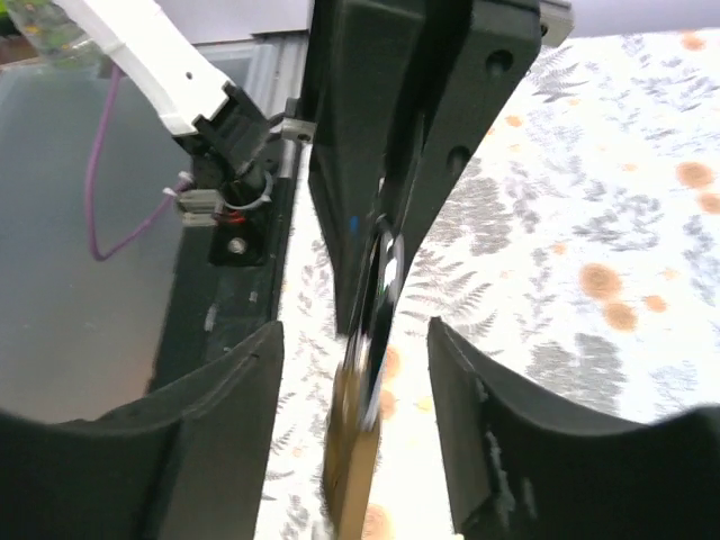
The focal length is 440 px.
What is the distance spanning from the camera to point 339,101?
5.34 inches

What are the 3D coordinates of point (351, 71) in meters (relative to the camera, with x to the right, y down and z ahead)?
(-0.003, -0.059, 0.129)

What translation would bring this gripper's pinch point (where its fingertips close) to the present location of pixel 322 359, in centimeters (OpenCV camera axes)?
(-3.7, 6.7, 30.1)

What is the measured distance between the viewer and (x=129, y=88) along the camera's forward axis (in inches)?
26.98

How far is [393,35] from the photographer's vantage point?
0.121m

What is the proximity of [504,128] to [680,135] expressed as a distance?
0.202 meters

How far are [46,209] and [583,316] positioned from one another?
679 millimetres

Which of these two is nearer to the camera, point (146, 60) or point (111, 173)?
point (146, 60)

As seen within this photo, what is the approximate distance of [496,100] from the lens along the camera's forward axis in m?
0.136

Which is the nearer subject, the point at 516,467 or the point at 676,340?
the point at 516,467

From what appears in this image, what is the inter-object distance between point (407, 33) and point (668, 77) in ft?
2.009

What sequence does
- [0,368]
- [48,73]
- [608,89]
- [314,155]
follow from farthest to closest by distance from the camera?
1. [48,73]
2. [608,89]
3. [0,368]
4. [314,155]

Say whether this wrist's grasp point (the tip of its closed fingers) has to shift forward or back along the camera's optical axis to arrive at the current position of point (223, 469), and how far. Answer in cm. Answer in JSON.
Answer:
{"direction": "back", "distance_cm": 6.4}

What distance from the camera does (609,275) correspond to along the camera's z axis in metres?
0.452

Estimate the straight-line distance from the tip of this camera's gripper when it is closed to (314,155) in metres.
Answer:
0.085

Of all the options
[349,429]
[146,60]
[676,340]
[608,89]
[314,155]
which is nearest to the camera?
[349,429]

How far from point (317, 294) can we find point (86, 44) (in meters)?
0.591

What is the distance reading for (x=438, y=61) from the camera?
138 millimetres

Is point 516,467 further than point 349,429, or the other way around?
point 349,429

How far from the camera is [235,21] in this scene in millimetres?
680

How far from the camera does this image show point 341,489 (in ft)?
0.507

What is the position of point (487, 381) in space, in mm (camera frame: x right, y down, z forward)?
(27, 23, 93)

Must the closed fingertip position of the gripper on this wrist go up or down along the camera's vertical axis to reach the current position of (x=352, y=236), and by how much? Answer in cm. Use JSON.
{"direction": "up", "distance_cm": 3.3}

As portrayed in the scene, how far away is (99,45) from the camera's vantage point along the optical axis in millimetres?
365

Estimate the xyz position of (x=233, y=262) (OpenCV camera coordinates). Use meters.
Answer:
(-0.147, -0.014, 0.512)

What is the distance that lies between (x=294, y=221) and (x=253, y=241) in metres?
0.054
